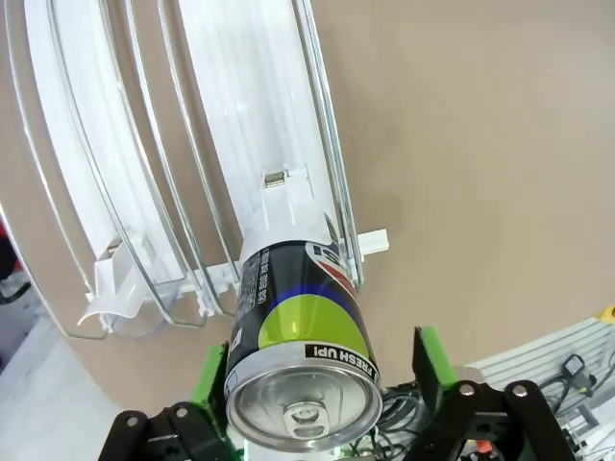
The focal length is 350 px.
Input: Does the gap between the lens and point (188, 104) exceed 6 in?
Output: yes
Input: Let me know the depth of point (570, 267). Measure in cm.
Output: 28.3 cm
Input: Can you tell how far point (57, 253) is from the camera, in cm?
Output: 23.3 cm
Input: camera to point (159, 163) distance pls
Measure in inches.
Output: 8.2 in
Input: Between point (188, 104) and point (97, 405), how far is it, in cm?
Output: 166.7 cm
